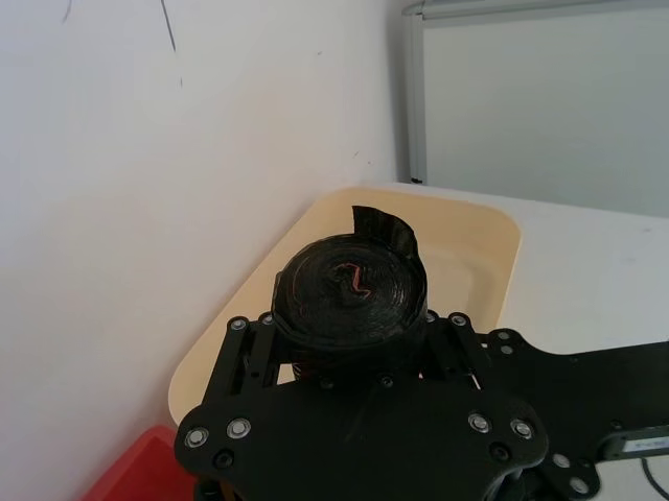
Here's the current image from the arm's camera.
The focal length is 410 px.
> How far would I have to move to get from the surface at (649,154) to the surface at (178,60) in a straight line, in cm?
Approximately 74.3 centimeters.
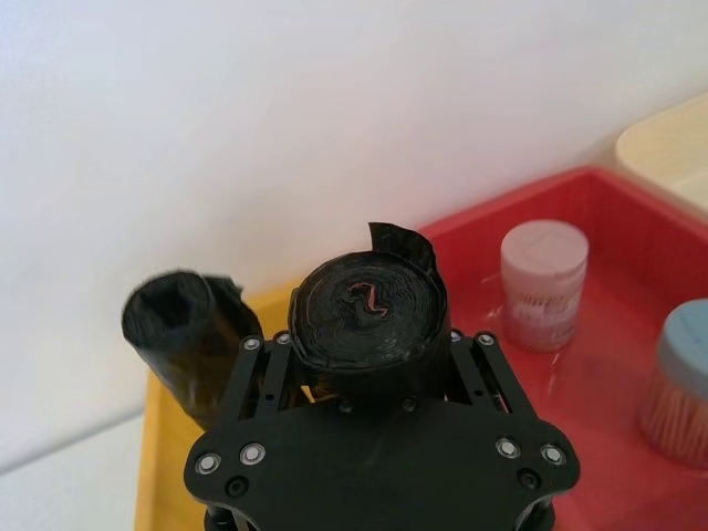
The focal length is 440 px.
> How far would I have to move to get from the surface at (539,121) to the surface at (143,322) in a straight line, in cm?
Approximately 32.2 centimeters.
